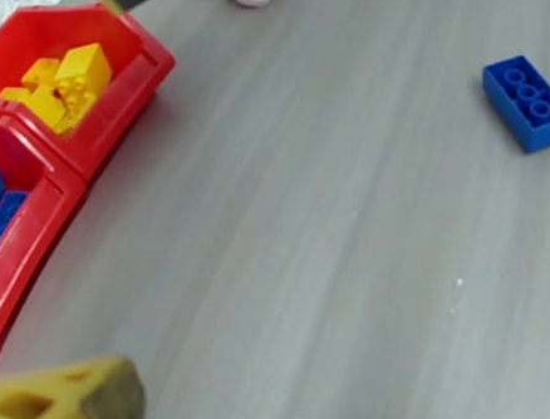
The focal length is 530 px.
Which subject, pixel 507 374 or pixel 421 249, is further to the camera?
pixel 421 249

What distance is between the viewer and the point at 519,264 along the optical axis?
0.250 metres

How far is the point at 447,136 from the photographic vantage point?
0.311 metres

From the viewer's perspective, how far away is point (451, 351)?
0.235 metres

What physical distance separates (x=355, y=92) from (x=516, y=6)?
0.528ft

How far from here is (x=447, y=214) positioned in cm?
27.9

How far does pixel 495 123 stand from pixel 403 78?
0.247 ft

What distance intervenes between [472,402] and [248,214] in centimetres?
16.7

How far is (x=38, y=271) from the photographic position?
331 millimetres

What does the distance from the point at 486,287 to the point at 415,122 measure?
123 mm

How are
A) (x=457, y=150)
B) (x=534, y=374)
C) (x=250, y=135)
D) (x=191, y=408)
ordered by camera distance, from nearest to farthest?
(x=534, y=374), (x=191, y=408), (x=457, y=150), (x=250, y=135)

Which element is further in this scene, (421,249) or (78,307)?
(78,307)

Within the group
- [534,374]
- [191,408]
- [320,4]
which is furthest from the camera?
[320,4]

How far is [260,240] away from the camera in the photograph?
0.301m

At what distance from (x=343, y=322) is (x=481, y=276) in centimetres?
7.4

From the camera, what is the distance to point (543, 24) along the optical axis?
350 mm

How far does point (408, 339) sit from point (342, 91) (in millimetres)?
185

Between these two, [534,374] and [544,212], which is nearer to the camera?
[534,374]

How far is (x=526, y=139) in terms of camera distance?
280mm

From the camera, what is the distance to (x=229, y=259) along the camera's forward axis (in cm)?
30.0

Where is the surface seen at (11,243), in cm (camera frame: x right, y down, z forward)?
(-16.6, 2.6, 29.4)

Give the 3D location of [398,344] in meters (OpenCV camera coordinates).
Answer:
(0.058, 0.066, 0.245)

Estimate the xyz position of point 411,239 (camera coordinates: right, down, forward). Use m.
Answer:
(0.073, 0.017, 0.277)
